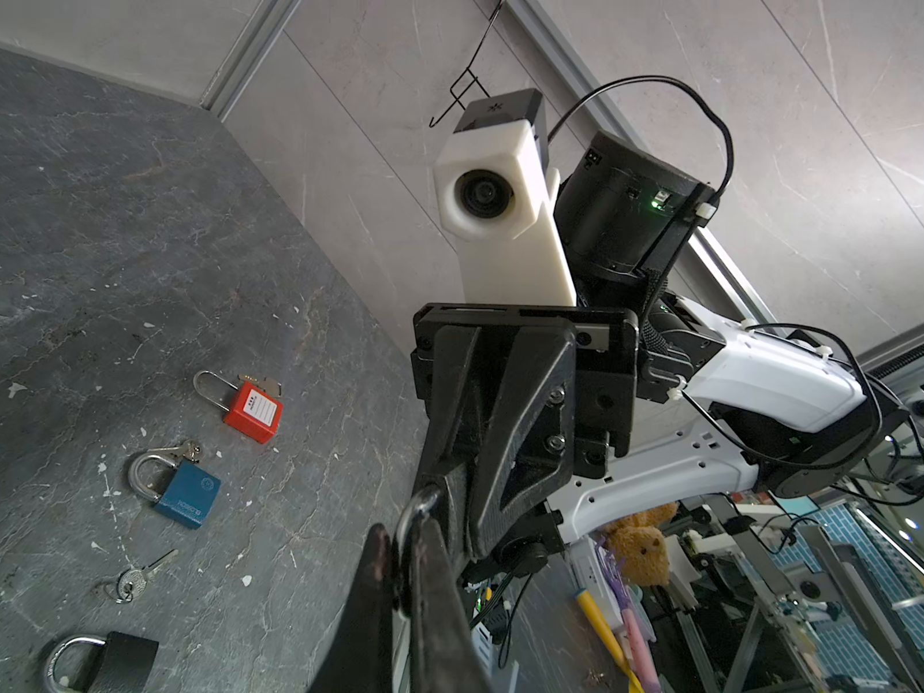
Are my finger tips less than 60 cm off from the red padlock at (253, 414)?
yes
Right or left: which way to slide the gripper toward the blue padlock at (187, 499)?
Left.
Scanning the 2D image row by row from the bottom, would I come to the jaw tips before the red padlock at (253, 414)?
Yes.
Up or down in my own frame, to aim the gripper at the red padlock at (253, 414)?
Down.
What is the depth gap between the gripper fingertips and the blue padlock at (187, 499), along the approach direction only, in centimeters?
Approx. 14.4 cm.
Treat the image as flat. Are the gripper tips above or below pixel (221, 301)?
Below.
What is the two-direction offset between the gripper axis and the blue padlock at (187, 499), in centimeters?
Left by 15.8 cm and down by 14.7 cm.
